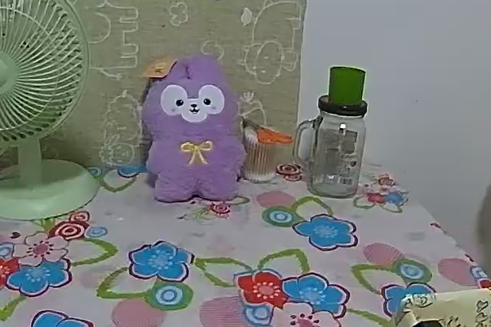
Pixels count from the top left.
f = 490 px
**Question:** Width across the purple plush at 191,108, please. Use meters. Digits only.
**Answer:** 0.121

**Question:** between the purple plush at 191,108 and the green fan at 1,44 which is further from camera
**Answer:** purple plush

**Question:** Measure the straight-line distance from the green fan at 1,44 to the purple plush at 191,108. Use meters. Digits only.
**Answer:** 0.285

